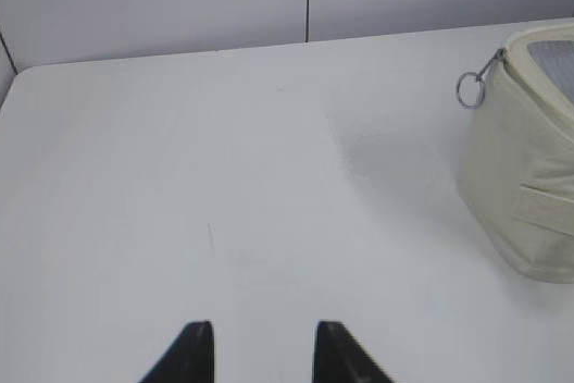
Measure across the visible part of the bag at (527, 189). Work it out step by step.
Physical size: about 18.9 cm
Opposite edges: (527, 32), (527, 275)
Size in the image = 275 - 32 = 243 px
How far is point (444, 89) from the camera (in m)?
0.620
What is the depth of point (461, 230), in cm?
46.9
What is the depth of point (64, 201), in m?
0.519
